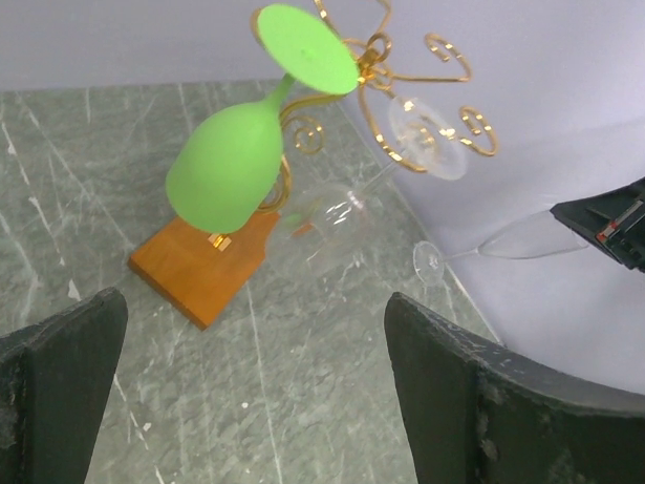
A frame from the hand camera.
1. Compute the depth of pixel [340, 330] in camera coordinates.
A) 63.7 centimeters
B) 94.1 centimeters
C) 139.1 centimeters
D) 205.7 centimeters
A) 63.7 centimeters
2. How far off is pixel [527, 118] from whoever took this picture?
A) 143.2 centimeters
B) 74.6 centimeters
B) 74.6 centimeters
3. For pixel [365, 306] and pixel [102, 229], which is farther from the camera?
A) pixel [365, 306]
B) pixel [102, 229]
A) pixel [365, 306]
4. How far is pixel [102, 229] from pixel [531, 297]?
A) 39.9 centimeters
B) 69.7 centimeters
B) 69.7 centimeters
5. Which one is more distant from the lens: pixel [602, 126] or pixel [531, 297]?
A) pixel [531, 297]
B) pixel [602, 126]
A) pixel [531, 297]
6. Estimate how far pixel [365, 306] lies from pixel [568, 392] in the physical scene.
A) 61.5 centimeters
B) 130.6 centimeters
A) 61.5 centimeters
